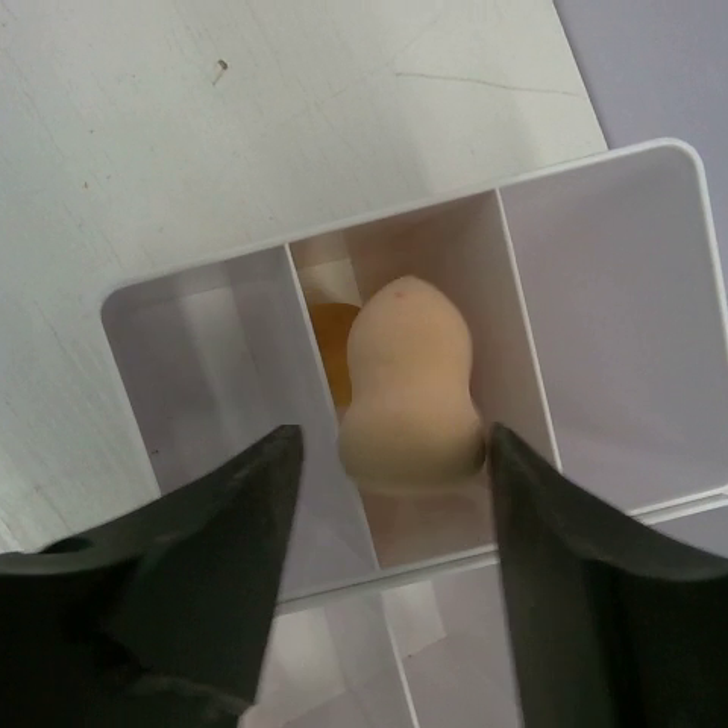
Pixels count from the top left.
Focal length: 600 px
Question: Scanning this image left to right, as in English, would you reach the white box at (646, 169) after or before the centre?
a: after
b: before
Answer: a

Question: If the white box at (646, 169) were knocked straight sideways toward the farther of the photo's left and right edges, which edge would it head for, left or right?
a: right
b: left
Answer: b

